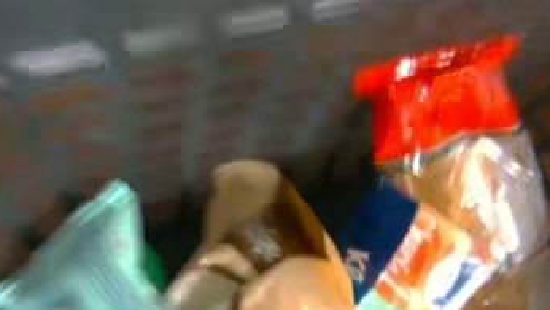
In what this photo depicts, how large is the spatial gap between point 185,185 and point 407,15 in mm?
161

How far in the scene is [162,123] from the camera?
9.65 inches

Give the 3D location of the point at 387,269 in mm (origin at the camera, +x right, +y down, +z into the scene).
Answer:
(57, 59, 268)

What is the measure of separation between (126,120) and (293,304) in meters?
0.116

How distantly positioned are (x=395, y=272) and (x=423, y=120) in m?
0.086

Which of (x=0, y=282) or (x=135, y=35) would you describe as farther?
(x=0, y=282)

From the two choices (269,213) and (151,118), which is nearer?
(151,118)

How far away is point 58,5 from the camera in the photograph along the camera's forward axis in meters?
0.161

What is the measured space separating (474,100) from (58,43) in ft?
0.713

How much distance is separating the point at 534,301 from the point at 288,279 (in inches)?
6.56

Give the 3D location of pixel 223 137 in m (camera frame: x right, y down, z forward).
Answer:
(-0.029, -0.009, 0.281)

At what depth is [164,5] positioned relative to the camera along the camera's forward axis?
0.587ft

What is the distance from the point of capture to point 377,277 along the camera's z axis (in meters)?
0.267

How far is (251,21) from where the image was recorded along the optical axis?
203mm

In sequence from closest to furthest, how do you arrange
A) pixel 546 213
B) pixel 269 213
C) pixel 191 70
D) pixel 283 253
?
pixel 191 70
pixel 283 253
pixel 269 213
pixel 546 213

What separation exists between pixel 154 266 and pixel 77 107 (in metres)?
0.111

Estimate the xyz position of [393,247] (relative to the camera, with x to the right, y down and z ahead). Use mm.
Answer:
(60, 48, 269)

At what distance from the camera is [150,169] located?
0.926 feet

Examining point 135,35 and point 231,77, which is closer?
point 135,35

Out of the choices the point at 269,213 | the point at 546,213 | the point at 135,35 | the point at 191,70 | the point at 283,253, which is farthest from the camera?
the point at 546,213

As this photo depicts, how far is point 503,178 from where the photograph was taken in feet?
0.998

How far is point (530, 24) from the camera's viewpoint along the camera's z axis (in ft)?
0.940

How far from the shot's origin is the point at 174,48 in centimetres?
20.0
